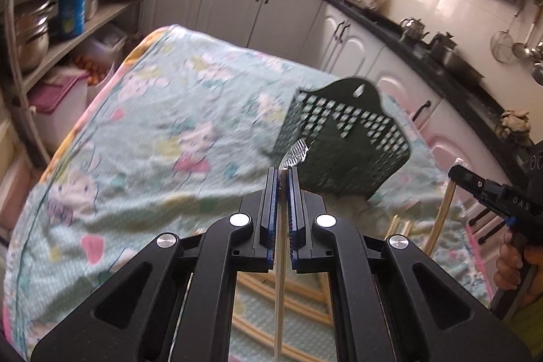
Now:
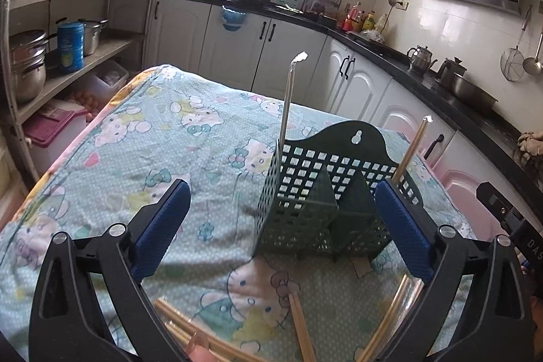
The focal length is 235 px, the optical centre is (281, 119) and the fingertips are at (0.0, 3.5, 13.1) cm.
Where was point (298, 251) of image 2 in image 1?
[310, 185]
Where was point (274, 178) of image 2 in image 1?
[292, 121]
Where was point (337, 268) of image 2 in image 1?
[339, 203]
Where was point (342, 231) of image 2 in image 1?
[346, 168]
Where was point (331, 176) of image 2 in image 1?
[336, 122]
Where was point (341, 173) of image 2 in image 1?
[344, 120]
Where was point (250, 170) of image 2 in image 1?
[263, 119]
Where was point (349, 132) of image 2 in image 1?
[352, 87]
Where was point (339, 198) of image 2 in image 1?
[344, 140]
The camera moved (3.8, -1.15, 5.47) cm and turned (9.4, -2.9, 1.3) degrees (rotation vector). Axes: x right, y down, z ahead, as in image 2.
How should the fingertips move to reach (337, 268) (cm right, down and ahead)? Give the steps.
Same point in image 1: (339, 203)
Lens distortion: too large to triangulate
Estimated depth: about 24.7 cm
Right of the camera: about 7.1 cm
Down from the camera: about 18.7 cm
Offset = (right, down, depth) - fingertips = (7.1, 18.7, 24.7) - (0.0, 3.5, 13.1) = (7.1, 15.2, 11.6) cm
Would the fingertips close on that exact spot? no
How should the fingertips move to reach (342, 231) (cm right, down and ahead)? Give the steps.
Same point in image 1: (346, 168)
Lens distortion: too large to triangulate
Estimated depth: about 23.3 cm
Right of the camera: about 6.8 cm
Down from the camera: about 12.4 cm
Offset = (right, down, depth) - fingertips = (6.8, 12.4, 23.3) - (0.0, 3.5, 13.1) = (6.8, 8.9, 10.2) cm
Would the fingertips close on that exact spot? no
